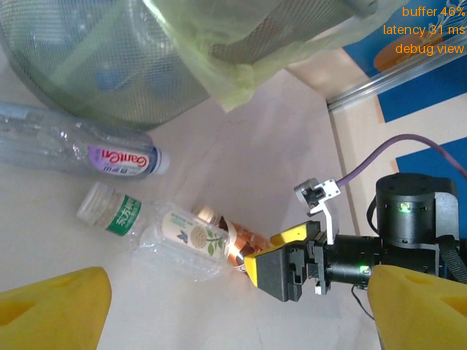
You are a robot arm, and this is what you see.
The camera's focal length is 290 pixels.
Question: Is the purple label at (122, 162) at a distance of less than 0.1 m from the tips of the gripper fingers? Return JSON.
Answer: {"value": false}

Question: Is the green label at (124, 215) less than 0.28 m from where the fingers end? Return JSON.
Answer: {"value": true}

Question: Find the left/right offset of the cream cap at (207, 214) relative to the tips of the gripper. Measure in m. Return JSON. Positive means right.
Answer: {"right_m": -0.037}

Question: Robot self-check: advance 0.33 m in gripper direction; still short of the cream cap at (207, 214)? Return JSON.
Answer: {"value": false}

